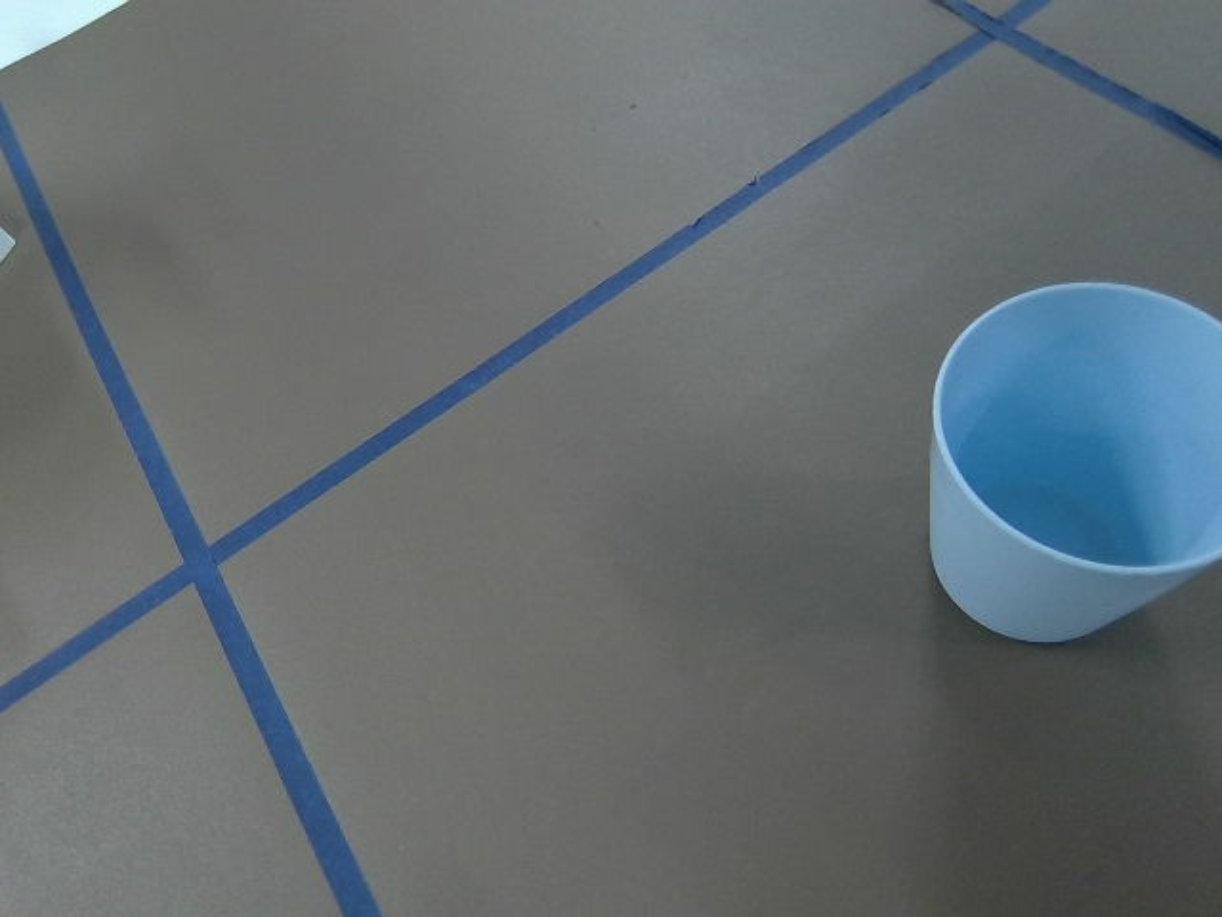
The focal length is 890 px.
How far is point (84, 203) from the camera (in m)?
0.449
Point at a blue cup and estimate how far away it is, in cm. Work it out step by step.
Pixel: (1075, 457)
Edges: (1075, 283), (1075, 637)
Span in the image = 637 - 283 = 354 px
Physical span: about 9.4 cm
Depth = focal length * physical span / span in the image = 890 * 9.4 / 354 = 23.6 cm
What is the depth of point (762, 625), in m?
0.280
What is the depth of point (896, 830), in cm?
24.5
